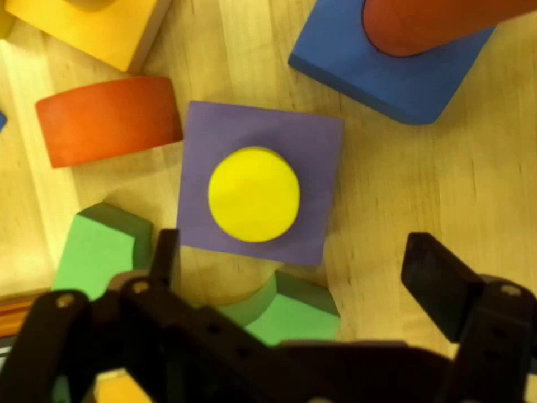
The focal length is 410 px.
<question>Compute the depth of the purple block at (315, 178) in camera coordinates. Answer in inches. Leave out the unit.</question>
<answer>8.0</answer>
<question>Estimate how far the upright red cylinder at (410, 25) lies from the purple block at (315, 178) in the physical scene. Answer in inches. Leave out the unit.</question>
<answer>3.1</answer>
<question>What would you say the width of the yellow cylinder at (254, 194) is? Answer in inches. Leave out the unit.</question>
<answer>1.5</answer>
<question>What's the camera's distance to the upright red cylinder at (410, 25)? Answer in inches. Leave out the unit.</question>
<answer>5.7</answer>
<question>The yellow cylinder at (254, 194) — depth? Answer in inches. Leave out the unit.</question>
<answer>6.6</answer>
